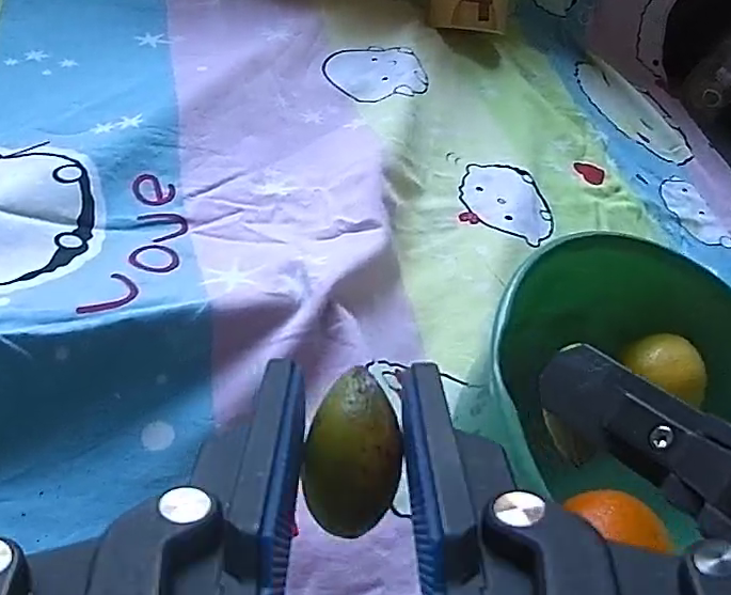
Find the real distance, not the image one, between the olive-green oval fruit at column 352, row 452 and pixel column 460, row 562. In centimeters, please. Format: JSON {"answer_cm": 4.0}
Find the real distance, not the image one, between pixel column 47, row 75 and pixel column 377, row 220. In centimeters, please. Format: JSON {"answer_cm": 21.8}
Find the real distance, not the image one, between pixel column 523, row 35 and pixel column 542, row 153. In centimeters, please. Format: JSON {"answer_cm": 20.5}
